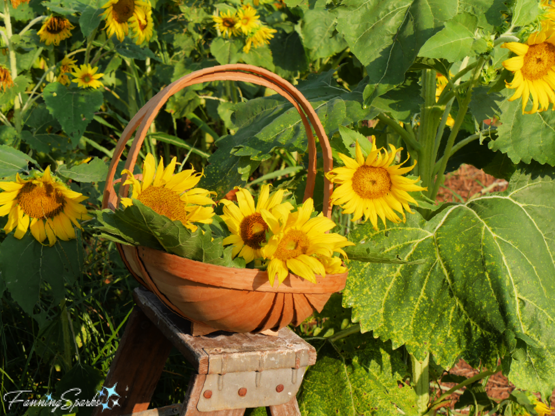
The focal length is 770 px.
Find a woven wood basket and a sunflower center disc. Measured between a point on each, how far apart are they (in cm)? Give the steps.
Woven wood basket: pixel (213, 281), depth ≈ 106.6 cm
Sunflower center disc: pixel (164, 202), depth ≈ 112.6 cm
Gap in the image plane ≈ 13.4 cm
Depth gap = 112.6 - 106.6 = 6.0 cm
Distance = sqrt(gap in the image plane^2 + depth gap^2) = sqrt(13.4^2 + 6.0^2) = 14.7 cm
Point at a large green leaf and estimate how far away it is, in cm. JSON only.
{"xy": [279, 129], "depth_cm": 143.7}
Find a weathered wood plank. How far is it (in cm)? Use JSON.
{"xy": [226, 344], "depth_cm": 120.3}
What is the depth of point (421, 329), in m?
1.367
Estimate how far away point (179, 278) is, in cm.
107.7
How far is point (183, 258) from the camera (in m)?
1.061
